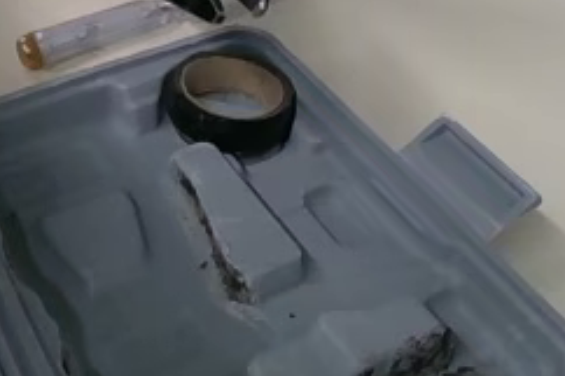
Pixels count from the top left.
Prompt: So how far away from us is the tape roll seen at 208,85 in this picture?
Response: 290 millimetres

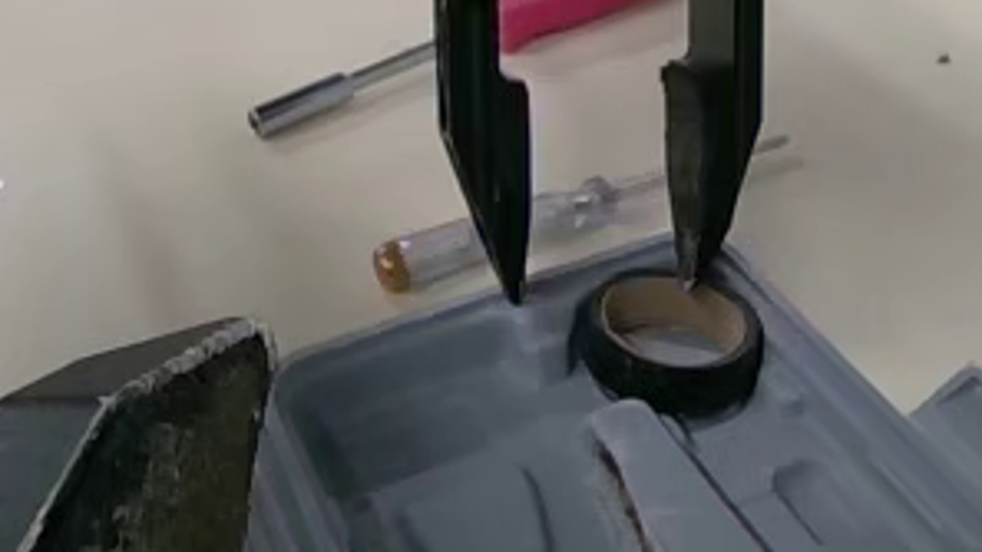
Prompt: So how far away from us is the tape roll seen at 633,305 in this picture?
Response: 290 millimetres

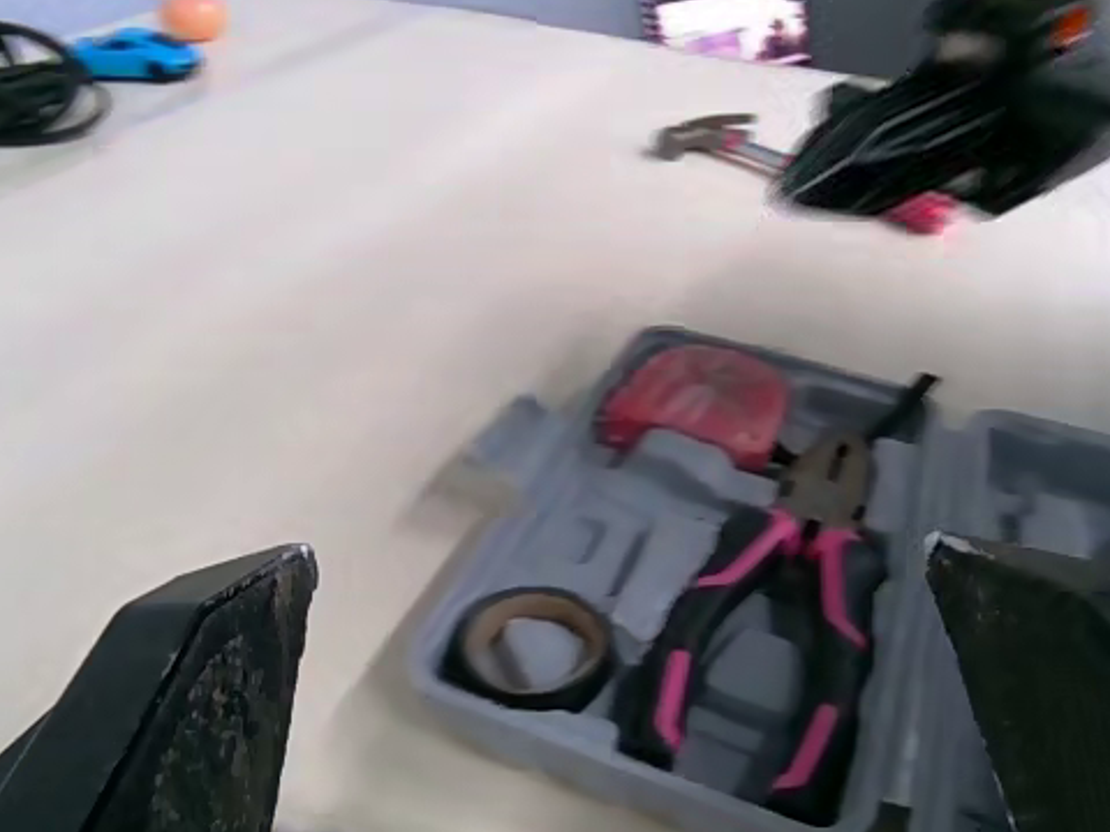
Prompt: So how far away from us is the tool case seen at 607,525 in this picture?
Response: 263 millimetres

